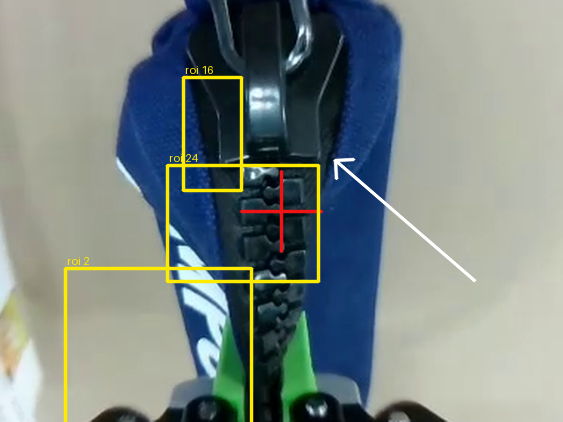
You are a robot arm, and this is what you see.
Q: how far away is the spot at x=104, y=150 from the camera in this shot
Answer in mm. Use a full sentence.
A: The photo places the spot at x=104, y=150 at a depth of 279 mm.
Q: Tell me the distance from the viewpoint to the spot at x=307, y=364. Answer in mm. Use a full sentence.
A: Along the camera's viewing axis, the spot at x=307, y=364 is 114 mm out.
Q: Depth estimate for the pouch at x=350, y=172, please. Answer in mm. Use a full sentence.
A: From the lens, the pouch at x=350, y=172 is about 110 mm away.
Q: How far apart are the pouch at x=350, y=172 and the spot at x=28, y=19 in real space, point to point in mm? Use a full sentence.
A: The actual distance between the pouch at x=350, y=172 and the spot at x=28, y=19 is close to 214 mm.
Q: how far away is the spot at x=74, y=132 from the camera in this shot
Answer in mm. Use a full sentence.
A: Relative to the camera, the spot at x=74, y=132 sits at a depth of 272 mm.
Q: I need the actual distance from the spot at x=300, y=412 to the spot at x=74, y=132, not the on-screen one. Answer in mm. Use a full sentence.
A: The straight-line distance between the spot at x=300, y=412 and the spot at x=74, y=132 is 221 mm.
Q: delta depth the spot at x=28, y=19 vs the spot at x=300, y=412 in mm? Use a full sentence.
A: Seen from the camera, the spot at x=28, y=19 lies further off than the spot at x=300, y=412 by about 139 mm.
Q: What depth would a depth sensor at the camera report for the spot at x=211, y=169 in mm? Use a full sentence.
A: The distance from the camera to the spot at x=211, y=169 is 101 mm.
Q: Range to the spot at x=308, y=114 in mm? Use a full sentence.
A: The distance between the lens and the spot at x=308, y=114 is 101 mm.
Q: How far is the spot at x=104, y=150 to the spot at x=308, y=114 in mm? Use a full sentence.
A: distance from the spot at x=104, y=150 to the spot at x=308, y=114 is roughly 205 mm
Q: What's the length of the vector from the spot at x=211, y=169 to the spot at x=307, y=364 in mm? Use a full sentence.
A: The spot at x=211, y=169 and the spot at x=307, y=364 are 47 mm apart.
